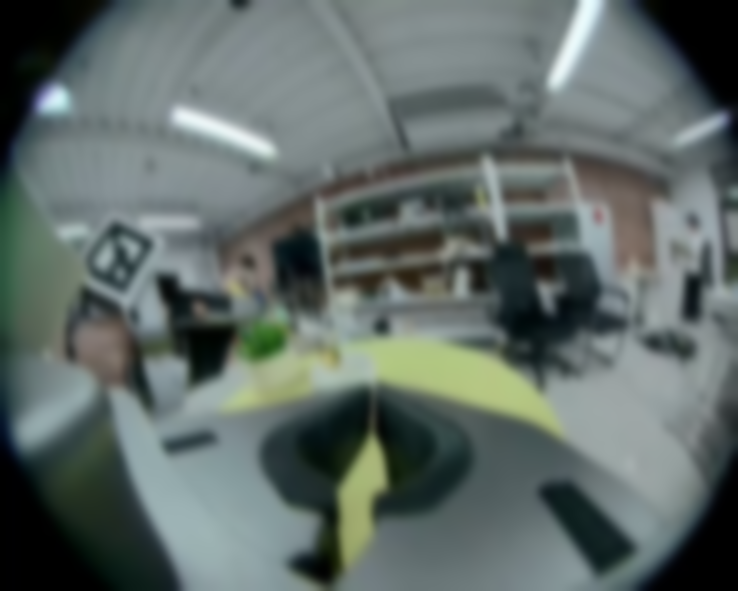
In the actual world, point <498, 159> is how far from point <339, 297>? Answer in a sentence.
The distance is about 312 cm.
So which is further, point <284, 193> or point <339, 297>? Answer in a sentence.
It's point <284, 193>.
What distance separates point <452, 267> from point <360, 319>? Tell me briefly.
Approximately 172 cm.
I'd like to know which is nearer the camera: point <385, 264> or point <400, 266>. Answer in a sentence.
I'd say point <385, 264>.
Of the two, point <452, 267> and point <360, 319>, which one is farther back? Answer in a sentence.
My answer is point <360, 319>.
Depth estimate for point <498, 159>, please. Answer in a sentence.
The depth is 185 cm.
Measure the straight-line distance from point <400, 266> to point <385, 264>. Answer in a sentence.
I'd say 65 cm.
